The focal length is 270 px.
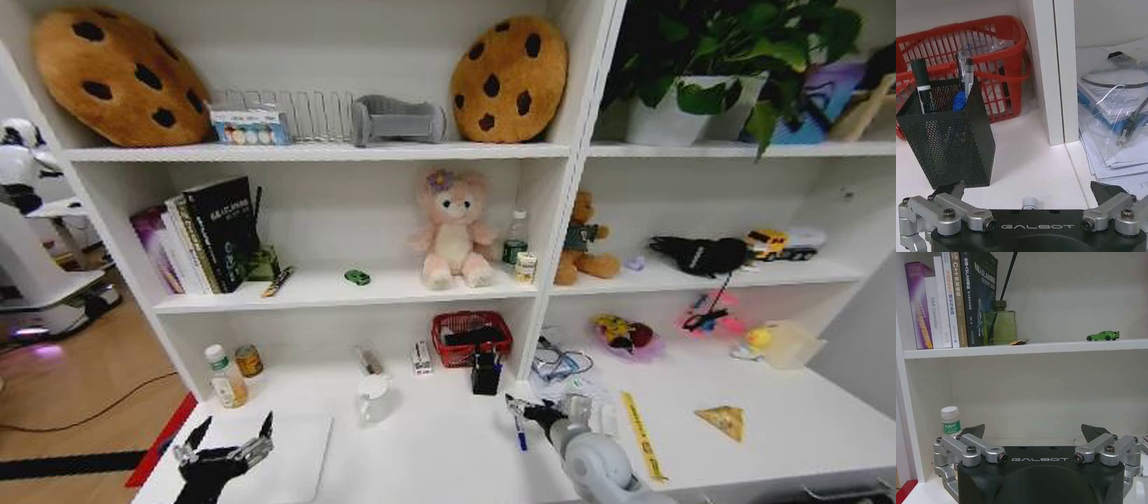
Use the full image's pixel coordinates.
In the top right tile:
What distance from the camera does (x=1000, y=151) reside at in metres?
0.36

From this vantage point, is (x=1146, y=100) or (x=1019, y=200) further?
(x=1146, y=100)

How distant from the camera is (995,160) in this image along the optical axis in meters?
0.35

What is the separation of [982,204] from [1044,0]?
219mm

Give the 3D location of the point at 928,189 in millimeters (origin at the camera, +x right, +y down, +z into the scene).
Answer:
(-114, 78, 325)

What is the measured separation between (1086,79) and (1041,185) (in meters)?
0.16

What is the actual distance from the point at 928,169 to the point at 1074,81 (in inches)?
7.59

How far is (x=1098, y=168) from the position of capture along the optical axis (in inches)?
11.93

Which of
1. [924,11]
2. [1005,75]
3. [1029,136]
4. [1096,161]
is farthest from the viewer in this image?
[924,11]

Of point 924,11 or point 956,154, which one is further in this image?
point 924,11

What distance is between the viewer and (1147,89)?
1.104 feet

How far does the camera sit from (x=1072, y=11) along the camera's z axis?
25.4cm

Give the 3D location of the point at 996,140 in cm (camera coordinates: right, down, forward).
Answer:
(-3.6, 2.1, 37.9)

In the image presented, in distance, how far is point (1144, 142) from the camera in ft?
1.03

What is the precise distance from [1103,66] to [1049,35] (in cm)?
17.5

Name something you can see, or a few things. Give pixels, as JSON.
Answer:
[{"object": "black mesh pen holder", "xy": [949, 138]}, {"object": "red basket", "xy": [944, 62]}]

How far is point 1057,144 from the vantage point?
0.35m

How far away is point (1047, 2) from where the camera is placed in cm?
24.6
